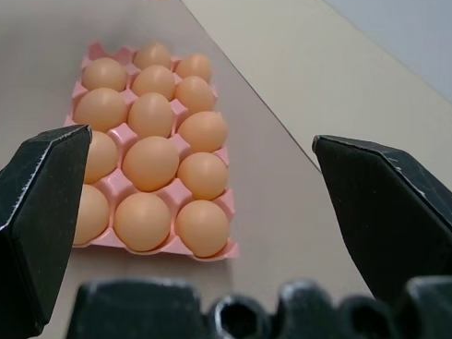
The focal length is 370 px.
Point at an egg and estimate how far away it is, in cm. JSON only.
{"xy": [143, 216], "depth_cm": 24.0}
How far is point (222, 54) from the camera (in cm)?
49.9
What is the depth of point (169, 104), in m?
0.330
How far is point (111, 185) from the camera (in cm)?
26.1
